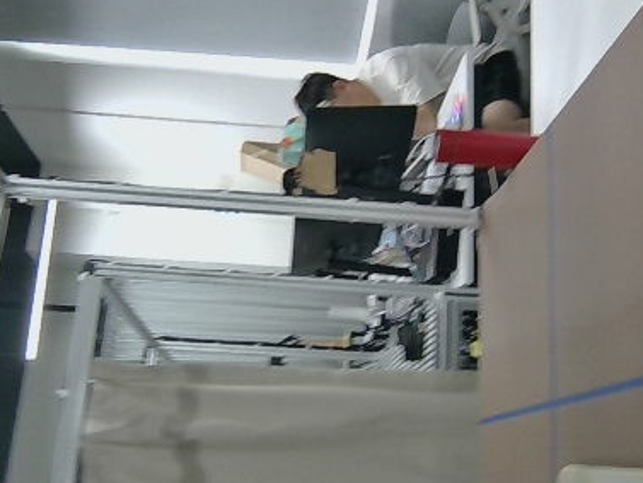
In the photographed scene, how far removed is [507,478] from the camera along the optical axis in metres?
1.235

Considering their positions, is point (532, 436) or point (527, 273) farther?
point (527, 273)

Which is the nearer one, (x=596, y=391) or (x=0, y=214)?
(x=596, y=391)

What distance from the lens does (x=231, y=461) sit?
196.2cm

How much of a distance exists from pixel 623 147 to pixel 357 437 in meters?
1.276

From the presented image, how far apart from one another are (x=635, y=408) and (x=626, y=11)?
64.2 cm

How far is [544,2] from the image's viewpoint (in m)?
1.579

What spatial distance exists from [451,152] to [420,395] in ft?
2.723

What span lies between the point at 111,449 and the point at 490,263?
42.82 inches

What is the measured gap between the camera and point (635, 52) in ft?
2.859

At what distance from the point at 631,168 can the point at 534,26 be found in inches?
34.19

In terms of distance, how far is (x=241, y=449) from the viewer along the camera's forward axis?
1969 mm

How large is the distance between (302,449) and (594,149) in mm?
1246

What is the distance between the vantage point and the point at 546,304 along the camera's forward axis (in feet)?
3.635

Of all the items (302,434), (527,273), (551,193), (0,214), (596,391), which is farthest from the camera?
(302,434)

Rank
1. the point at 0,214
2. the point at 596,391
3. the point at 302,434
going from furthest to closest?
1. the point at 302,434
2. the point at 0,214
3. the point at 596,391

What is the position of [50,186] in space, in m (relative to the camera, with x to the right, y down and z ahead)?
(-0.511, -0.103, 1.505)

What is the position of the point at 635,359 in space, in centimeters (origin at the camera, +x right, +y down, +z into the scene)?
(32.8, 12.3, 81.3)

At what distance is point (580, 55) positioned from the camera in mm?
1344

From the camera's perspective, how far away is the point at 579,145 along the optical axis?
1023 millimetres

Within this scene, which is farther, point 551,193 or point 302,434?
point 302,434

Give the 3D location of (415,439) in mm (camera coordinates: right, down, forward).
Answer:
(238, 503, 1984)

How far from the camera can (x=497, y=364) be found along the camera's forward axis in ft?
4.396
